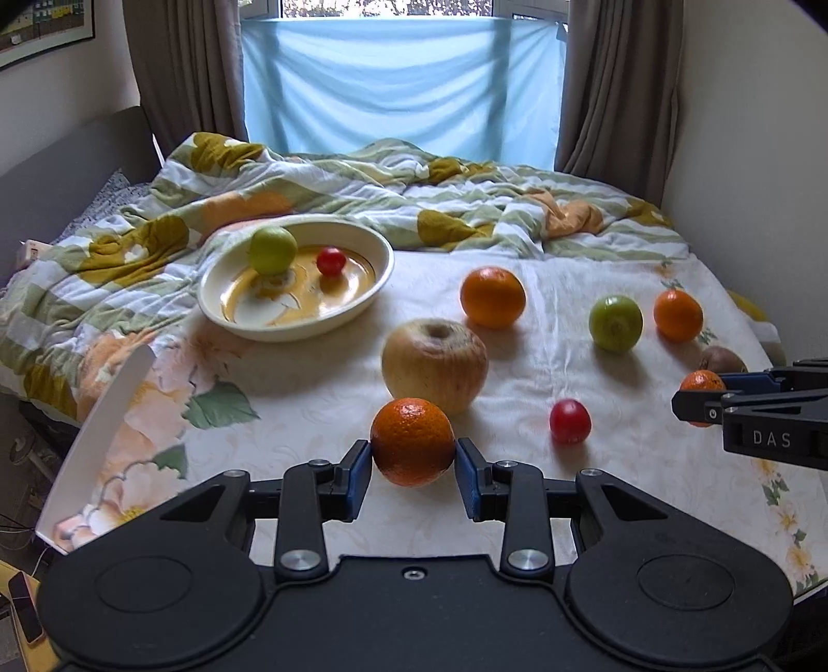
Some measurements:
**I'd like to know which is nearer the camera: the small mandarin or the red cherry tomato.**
the small mandarin

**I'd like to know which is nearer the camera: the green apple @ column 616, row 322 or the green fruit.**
the green apple

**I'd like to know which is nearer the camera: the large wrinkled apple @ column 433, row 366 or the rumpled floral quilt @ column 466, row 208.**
the large wrinkled apple

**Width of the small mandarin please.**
3.1 cm

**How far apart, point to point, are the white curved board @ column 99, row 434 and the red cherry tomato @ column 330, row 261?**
26.7 cm

